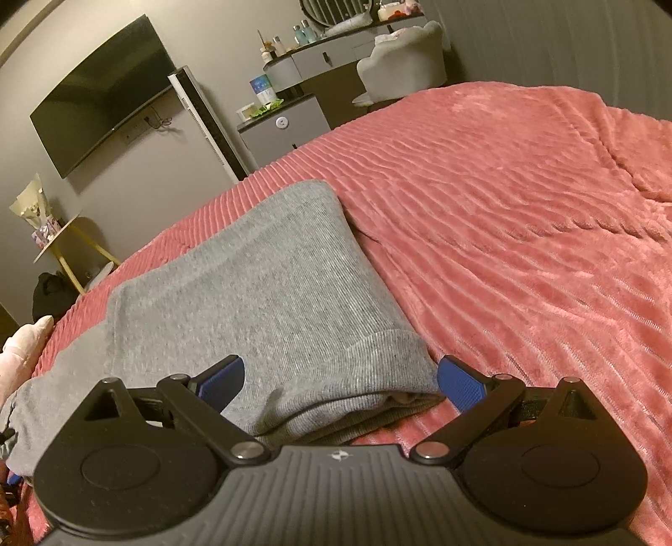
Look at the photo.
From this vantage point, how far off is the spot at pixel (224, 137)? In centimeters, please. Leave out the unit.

152

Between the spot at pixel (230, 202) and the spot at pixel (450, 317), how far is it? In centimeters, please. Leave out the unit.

51

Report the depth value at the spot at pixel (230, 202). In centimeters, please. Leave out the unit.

59

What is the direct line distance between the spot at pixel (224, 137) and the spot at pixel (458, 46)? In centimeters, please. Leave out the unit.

141

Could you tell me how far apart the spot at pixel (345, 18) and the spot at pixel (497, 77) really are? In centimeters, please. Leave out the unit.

104

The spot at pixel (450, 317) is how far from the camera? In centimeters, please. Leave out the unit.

22

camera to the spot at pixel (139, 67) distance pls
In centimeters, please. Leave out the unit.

129

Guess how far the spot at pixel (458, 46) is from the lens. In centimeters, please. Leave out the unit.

130

